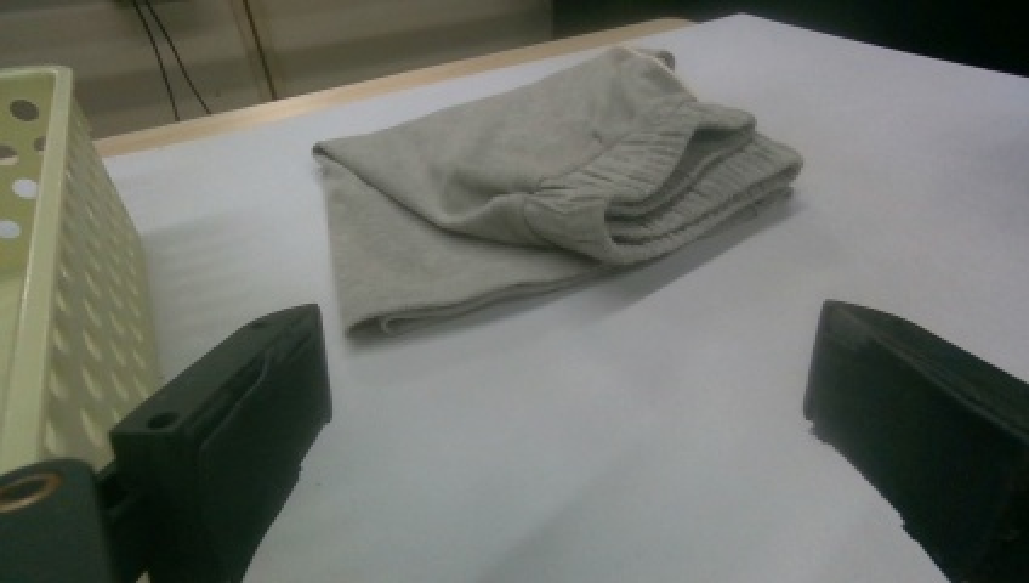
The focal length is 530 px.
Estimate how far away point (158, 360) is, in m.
0.20
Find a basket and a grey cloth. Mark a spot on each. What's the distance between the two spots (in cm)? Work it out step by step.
Basket: at (76, 329), depth ≈ 11.6 cm
Grey cloth: at (554, 180), depth ≈ 23.5 cm
Offset across the image ≈ 12.9 cm
Depth offset = 23.5 - 11.6 = 11.9 cm
Straight-line distance = √(offset across the image² + depth offset²) = √(12.9² + 11.9²) = 17.6 cm
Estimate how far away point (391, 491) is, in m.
0.16
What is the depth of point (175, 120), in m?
1.21
